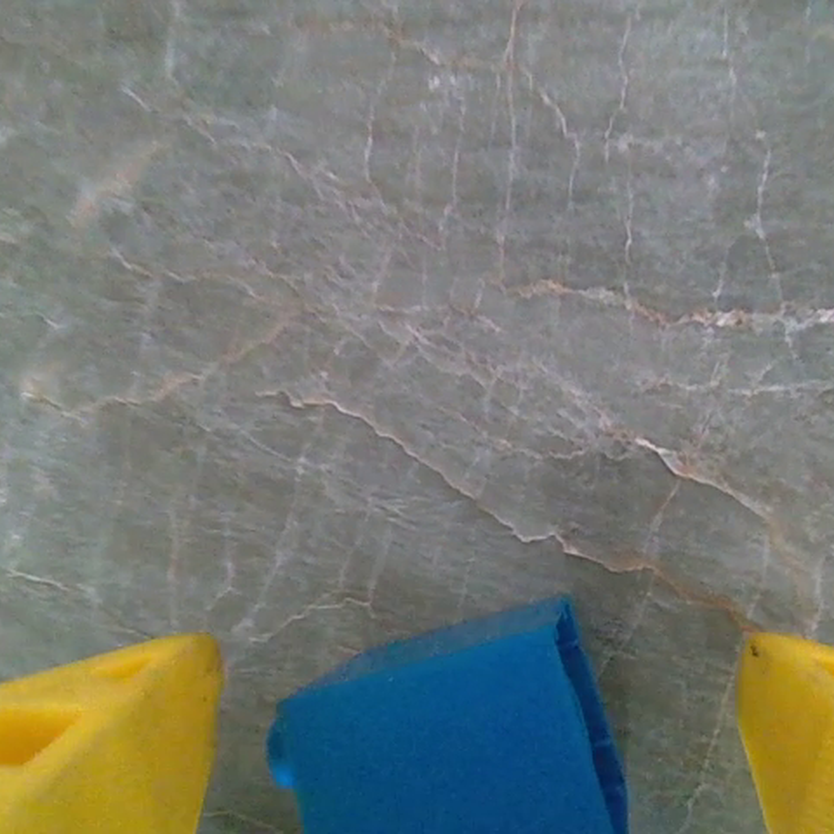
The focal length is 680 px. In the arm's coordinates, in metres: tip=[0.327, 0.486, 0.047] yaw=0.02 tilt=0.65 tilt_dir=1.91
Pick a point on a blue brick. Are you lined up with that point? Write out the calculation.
Blue brick: pixel (454, 728)
Going straight down, the gripper lands at: (480, 666)
Gap right in the picture ≈ -0.001 m
Gap up in the picture ≈ -0.006 m
Picture right, in the arm's axes = (cos(yaw), sin(yaw)) = (cos(0.02), sin(0.02)) = (1.000, 0.020)
Picture up, in the arm's axes = (-sin(yaw), cos(yaw)) = (-0.020, 1.000)
Move = gap right × picture right + gap up × picture up = -0.001 × (1.000, 0.020) + (-0.006) × (-0.020, 1.000) = (-0.001, -0.006) m
New position = tip + move = (0.327, 0.486) + (-0.001, -0.006) = (0.326, 0.480) m
Distance to move = √((-0.001)² + (-0.006)²) = 0.006 m
Lined up (within 0.02 m)? 0.006 < 0.02, so yes
